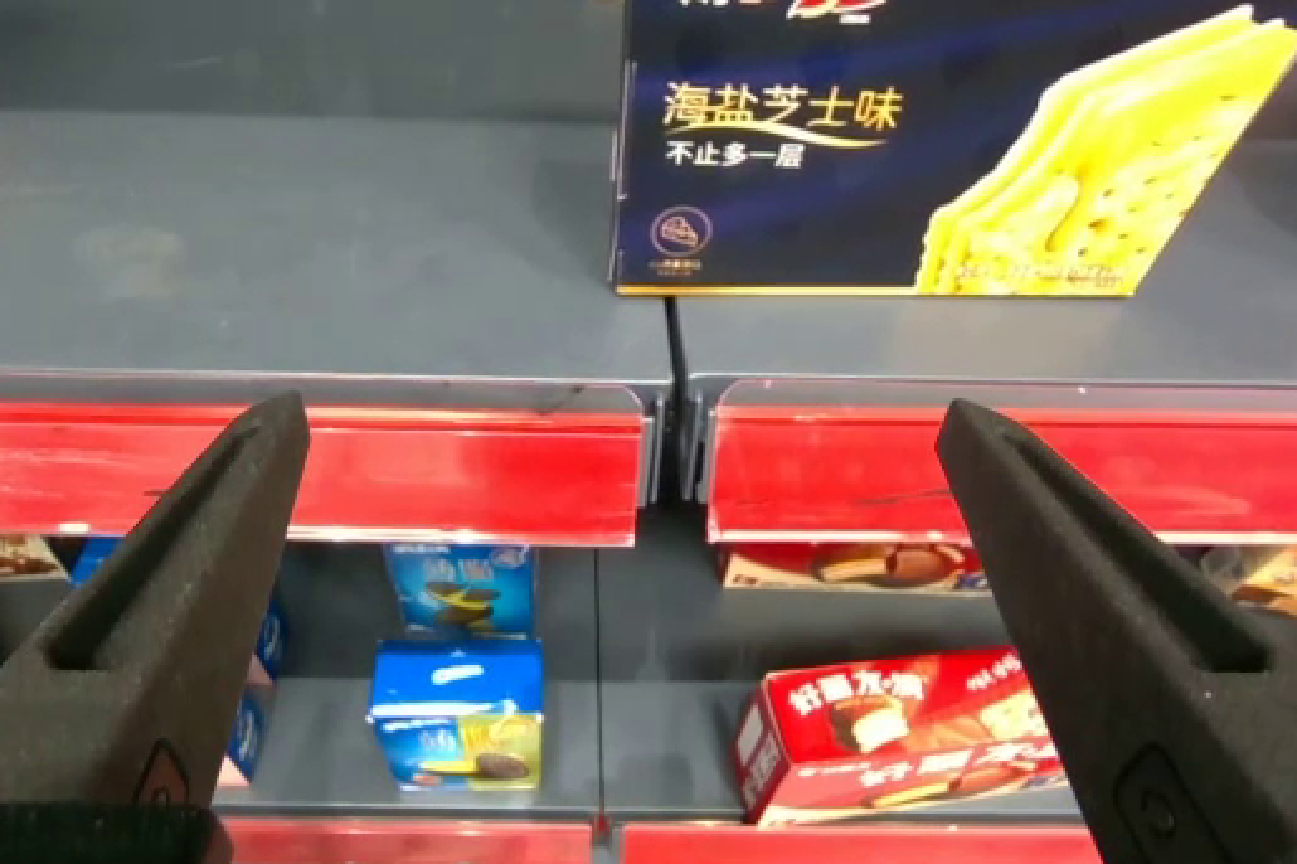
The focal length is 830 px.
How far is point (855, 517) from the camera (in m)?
0.233
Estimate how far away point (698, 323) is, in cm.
23.9
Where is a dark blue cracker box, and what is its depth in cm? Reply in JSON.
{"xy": [454, 704], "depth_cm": 44.5}
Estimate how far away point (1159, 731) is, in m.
0.078
